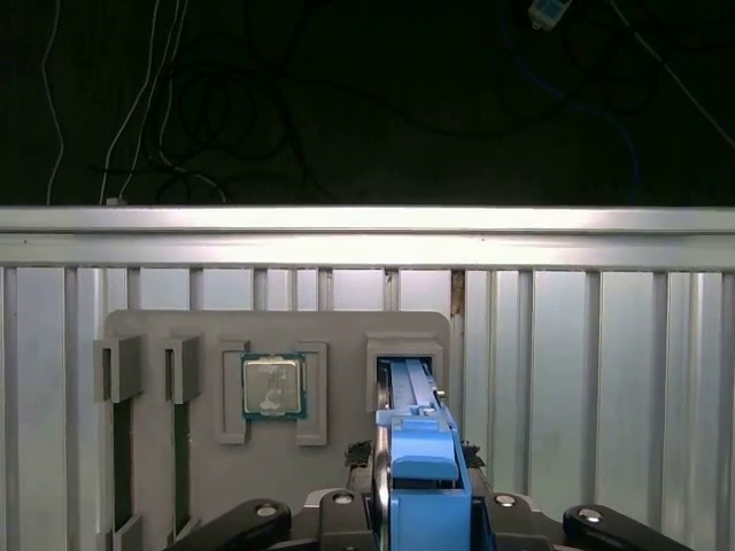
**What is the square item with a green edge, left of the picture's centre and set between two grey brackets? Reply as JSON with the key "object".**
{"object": "processor chip"}

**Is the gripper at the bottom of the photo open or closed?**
Closed on a blue object

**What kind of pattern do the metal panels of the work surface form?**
Parallel ridges and grooves

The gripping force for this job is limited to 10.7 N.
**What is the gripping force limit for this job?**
The gripping force limit is 10.7 N.

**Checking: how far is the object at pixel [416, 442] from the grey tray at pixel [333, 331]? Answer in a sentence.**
In the real scene, the object at pixel [416, 442] and the grey tray at pixel [333, 331] are separated by 14.2 centimetres, point to point.

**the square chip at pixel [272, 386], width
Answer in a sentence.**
To grasp the square chip at pixel [272, 386], the gripper must open about 3.5 centimetres.

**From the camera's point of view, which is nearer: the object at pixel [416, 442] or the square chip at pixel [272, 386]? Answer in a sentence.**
Between the object at pixel [416, 442] and the square chip at pixel [272, 386], the lens is nearest to the object at pixel [416, 442].

